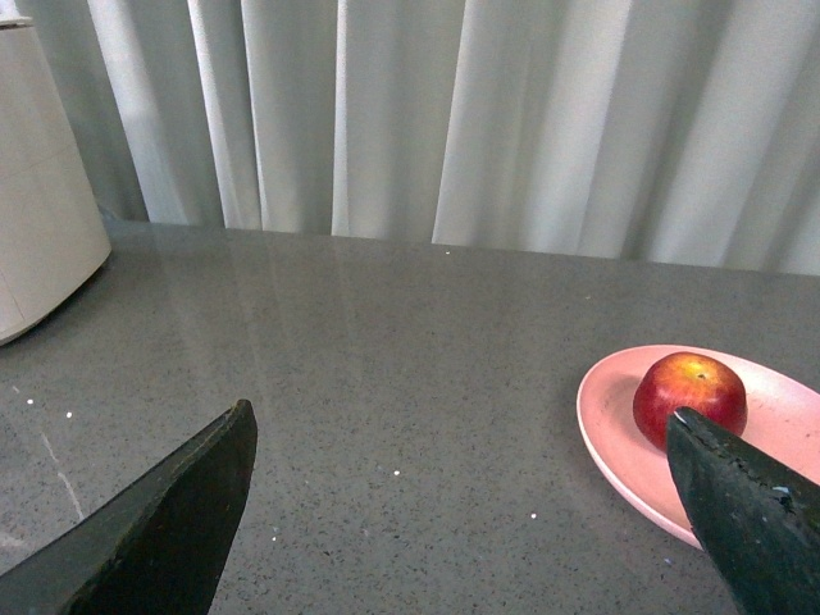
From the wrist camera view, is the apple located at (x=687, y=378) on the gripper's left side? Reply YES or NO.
NO

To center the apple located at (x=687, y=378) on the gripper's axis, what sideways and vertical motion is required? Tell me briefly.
Move 7.8in to the right and 6.3in down.

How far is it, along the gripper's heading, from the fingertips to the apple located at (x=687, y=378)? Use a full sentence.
Only counting the approach direction, the apple located at (x=687, y=378) is forward of the fingertip plane by 8.8in.

